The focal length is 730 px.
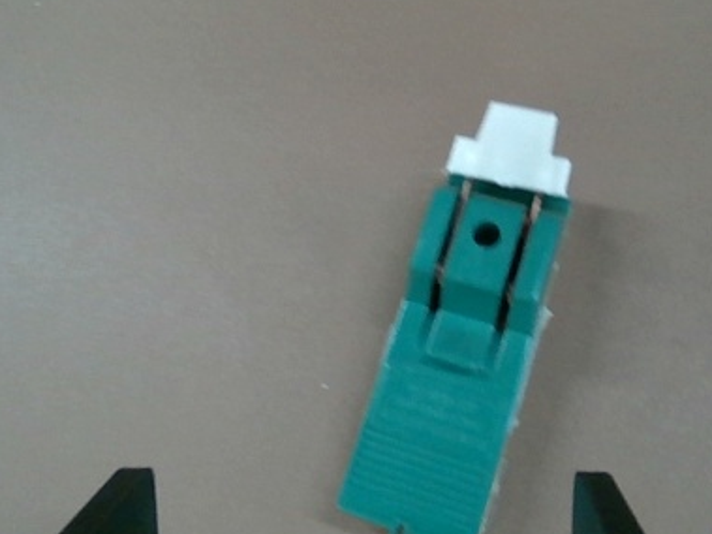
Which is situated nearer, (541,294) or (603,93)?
(541,294)

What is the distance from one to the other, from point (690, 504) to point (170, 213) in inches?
8.65

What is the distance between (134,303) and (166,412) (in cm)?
4.5

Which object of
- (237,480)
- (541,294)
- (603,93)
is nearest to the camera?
(541,294)

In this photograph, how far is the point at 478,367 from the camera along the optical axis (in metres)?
0.225

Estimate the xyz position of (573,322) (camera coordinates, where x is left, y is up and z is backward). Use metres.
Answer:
(-0.079, -0.020, -0.257)

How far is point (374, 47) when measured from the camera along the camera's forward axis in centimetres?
30.7

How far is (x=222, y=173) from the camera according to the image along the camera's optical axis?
0.301 m

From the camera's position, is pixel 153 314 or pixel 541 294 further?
pixel 153 314

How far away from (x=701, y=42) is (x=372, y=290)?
167 mm

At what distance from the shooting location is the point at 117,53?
33.0 centimetres

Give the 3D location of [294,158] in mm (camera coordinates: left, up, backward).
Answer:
(25, 44, -297)

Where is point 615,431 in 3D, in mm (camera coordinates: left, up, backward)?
(-88, -56, -243)

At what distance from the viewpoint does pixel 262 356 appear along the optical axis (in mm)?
274

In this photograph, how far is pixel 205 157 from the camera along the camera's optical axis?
30.5 centimetres

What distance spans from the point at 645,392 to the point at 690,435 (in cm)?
2.0

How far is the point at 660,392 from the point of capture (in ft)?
0.802

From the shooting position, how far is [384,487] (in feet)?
0.731

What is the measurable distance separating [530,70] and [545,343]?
11.3cm

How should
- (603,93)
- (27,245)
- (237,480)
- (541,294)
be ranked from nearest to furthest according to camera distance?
1. (541,294)
2. (237,480)
3. (603,93)
4. (27,245)

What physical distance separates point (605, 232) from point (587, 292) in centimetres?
2.5

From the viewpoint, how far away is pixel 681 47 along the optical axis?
28.3 centimetres

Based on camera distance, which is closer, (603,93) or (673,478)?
(673,478)
